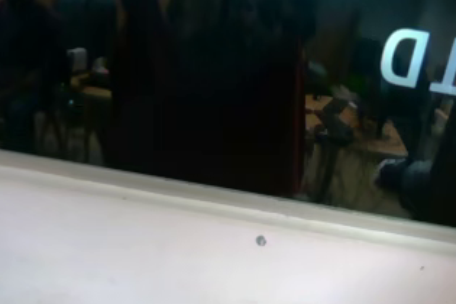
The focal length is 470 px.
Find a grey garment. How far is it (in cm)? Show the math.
Position in the image: (84, 5)
Opposite edges: (64, 30), (117, 13)
Apparent span = √((117 − 64)² + (30 − 13)²) = 56 px
Actual span ≈ 9.1 cm
Depth = focal length × actual span / apparent span = 470 × 9.1 / 56 = 76.4 cm
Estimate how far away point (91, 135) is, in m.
0.80
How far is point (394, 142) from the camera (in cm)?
76.9
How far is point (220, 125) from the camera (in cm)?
78.0
